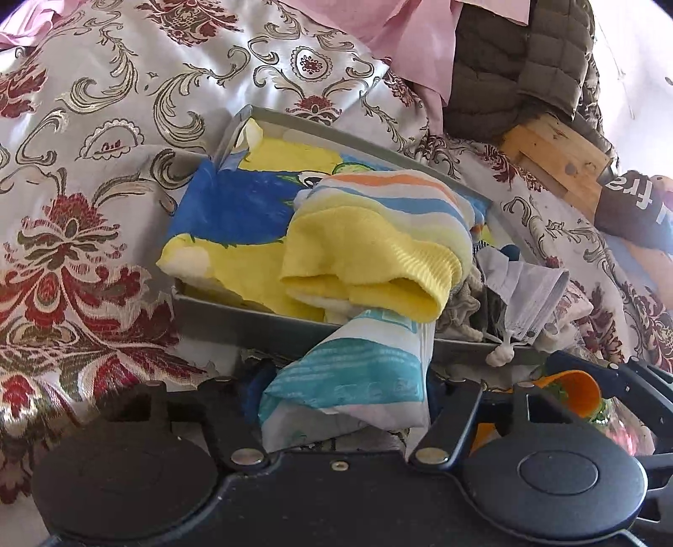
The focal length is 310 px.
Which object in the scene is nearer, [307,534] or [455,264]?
[307,534]

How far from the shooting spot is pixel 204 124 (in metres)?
0.251

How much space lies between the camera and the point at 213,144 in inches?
9.88

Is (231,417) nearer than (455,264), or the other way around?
(231,417)

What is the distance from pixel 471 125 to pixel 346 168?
17.32 inches

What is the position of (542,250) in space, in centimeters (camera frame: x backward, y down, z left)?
(-35.3, -5.2, -26.9)

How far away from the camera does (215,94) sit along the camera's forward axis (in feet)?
0.863

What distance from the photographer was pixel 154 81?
0.716 feet

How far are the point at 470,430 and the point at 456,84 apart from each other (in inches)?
27.42

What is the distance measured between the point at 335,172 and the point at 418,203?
0.179 metres

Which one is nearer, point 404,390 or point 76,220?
point 404,390

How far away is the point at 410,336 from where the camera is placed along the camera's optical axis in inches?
4.63

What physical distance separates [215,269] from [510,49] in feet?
2.514

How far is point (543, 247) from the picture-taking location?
35.4 centimetres

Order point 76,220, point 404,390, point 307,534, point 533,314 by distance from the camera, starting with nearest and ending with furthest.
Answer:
point 307,534 → point 404,390 → point 76,220 → point 533,314

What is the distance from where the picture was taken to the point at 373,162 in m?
0.354

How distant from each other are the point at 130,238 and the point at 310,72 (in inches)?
13.32

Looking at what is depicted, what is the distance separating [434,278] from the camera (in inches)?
5.18

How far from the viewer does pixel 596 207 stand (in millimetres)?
427

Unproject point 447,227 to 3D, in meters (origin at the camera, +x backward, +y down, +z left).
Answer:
(-0.146, -0.031, -0.053)

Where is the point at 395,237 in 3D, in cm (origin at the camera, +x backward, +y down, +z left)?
(-14.0, -2.4, -2.5)

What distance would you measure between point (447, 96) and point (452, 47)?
12.0 centimetres

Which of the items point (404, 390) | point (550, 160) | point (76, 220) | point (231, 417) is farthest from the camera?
point (550, 160)
